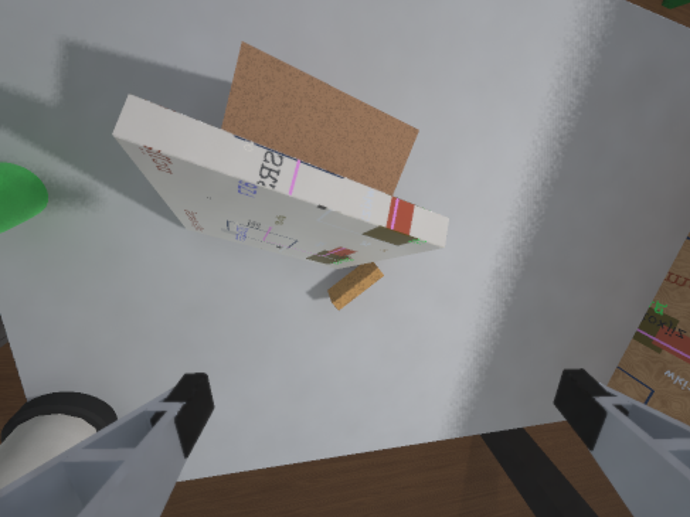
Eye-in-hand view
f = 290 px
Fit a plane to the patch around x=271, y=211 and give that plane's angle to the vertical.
About 28°.
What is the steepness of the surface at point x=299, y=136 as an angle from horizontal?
About 0°.
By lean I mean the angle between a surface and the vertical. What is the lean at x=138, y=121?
About 62°.
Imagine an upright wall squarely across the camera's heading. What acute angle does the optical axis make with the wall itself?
About 25°.
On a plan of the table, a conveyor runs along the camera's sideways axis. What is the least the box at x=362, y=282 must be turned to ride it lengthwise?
About 36°.
